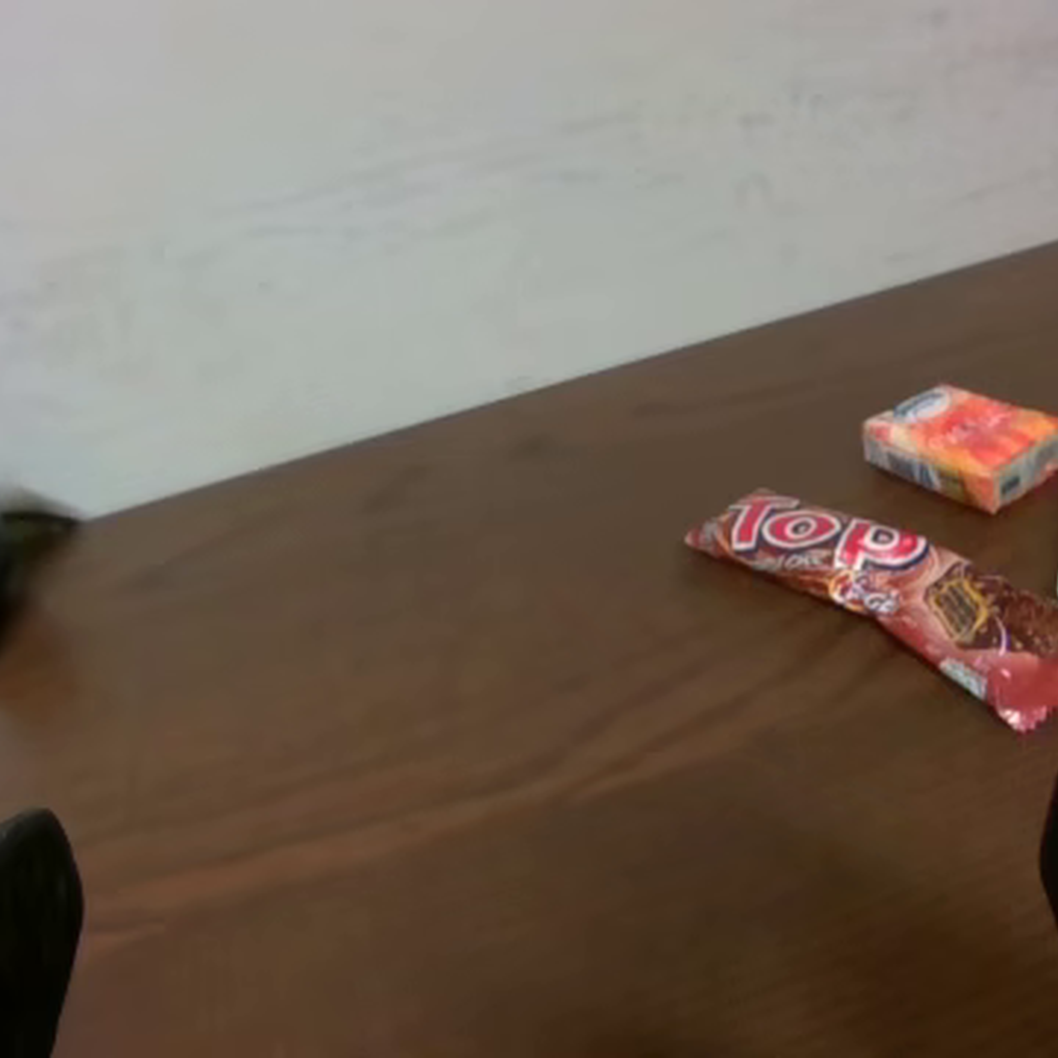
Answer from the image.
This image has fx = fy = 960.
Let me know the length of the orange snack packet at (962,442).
That's around 80 mm.
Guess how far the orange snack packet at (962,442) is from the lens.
Roughly 410 mm.
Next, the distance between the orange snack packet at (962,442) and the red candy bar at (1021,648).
Close to 126 mm.
